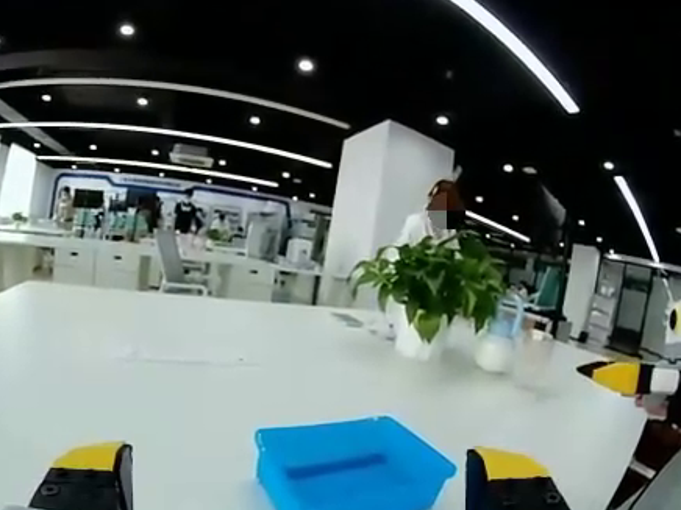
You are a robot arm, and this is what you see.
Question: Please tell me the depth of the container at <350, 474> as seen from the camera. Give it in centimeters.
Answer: Depth: 29.7 cm.

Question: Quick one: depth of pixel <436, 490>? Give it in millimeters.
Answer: Approximately 250 mm.

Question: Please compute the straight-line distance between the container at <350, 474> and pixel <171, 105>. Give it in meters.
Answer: Just about 4.440 m.

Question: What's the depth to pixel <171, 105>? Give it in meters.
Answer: Its depth is about 3.508 m.

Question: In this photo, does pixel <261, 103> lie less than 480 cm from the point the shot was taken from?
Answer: Yep.

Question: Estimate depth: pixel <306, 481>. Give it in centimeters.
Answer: 27.3 cm.

